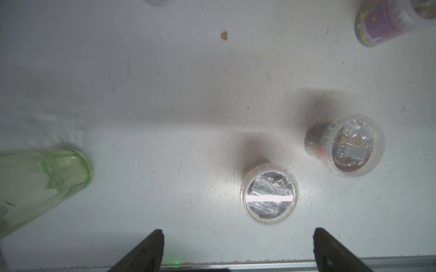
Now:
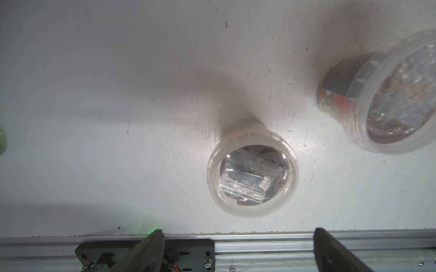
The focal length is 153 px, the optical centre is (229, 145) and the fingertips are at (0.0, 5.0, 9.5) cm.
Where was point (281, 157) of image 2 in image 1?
[287, 181]
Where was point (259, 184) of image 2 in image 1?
[274, 201]
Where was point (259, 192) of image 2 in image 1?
[274, 206]
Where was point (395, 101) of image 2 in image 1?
[346, 147]
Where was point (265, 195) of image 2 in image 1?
[278, 209]
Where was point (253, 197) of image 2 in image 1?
[270, 210]
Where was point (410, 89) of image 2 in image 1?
[352, 140]
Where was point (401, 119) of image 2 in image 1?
[353, 156]
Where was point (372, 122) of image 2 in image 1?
[337, 158]
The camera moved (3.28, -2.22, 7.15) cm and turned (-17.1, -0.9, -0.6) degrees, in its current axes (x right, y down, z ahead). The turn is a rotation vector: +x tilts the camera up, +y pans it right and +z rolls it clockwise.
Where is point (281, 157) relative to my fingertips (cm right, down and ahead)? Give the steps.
Same point in image 1: (287, 181)
Lens distortion: small, but non-square pixels can throw off triangulation
Depth ≈ 10.8 cm
Right of the camera = (x − centre x) × depth ÷ focal length = (281 − 229) × 10.8 ÷ 153 = 3.7 cm
Down from the camera = (y − centre y) × depth ÷ focal length = (157 − 145) × 10.8 ÷ 153 = 0.8 cm
Offset = (right, down, depth) − fingertips = (3.7, 0.8, 10.8) − (0.0, 5.0, 9.5) = (3.7, -4.2, 1.3) cm
Between the fingers? no
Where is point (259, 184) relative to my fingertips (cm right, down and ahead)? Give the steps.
Same point in image 1: (274, 201)
Lens distortion: small, but non-square pixels can throw off triangulation
Depth ≈ 11.6 cm
Right of the camera ≈ 2.2 cm
Down from the camera ≈ 2.8 cm
Offset = (right, down, depth) − fingertips = (2.2, 2.8, 11.6) − (0.0, 5.0, 9.5) = (2.2, -2.2, 2.1) cm
Between the fingers? no
